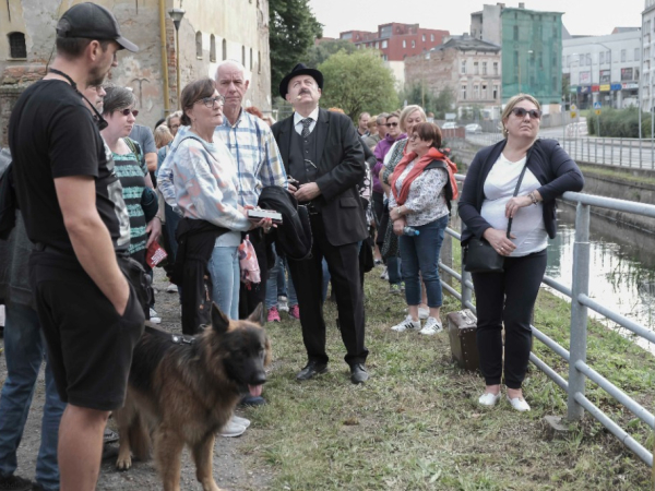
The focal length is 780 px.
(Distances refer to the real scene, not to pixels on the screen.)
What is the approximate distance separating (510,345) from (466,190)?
107cm

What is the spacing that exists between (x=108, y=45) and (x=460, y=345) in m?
3.91

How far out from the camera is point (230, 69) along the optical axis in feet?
17.7

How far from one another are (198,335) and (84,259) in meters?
1.36

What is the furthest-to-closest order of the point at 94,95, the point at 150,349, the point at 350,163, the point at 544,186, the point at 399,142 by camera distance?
the point at 399,142
the point at 350,163
the point at 544,186
the point at 150,349
the point at 94,95

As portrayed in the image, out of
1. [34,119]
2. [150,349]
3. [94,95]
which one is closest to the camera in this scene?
[34,119]

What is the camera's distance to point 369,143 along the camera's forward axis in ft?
36.3

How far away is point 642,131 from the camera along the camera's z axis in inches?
1990

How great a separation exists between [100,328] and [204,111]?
2.20 m

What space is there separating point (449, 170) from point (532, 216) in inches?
101

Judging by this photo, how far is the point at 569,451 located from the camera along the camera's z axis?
14.3 ft

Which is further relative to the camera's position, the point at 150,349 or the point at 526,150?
the point at 526,150

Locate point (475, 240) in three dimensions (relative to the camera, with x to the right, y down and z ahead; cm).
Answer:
(95, -3, 504)

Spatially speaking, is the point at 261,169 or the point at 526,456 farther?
the point at 261,169

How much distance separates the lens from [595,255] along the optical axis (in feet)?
54.0

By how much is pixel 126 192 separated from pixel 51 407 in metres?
1.77

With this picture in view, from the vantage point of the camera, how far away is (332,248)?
5.80 meters

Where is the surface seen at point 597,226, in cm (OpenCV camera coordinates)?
(794, -56, 2306)

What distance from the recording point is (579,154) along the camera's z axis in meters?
41.3

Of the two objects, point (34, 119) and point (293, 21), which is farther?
point (293, 21)

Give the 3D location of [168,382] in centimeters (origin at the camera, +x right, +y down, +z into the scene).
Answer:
(-79, 68, 388)

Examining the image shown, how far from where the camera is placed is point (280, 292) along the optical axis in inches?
352

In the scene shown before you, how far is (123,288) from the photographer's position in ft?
9.27
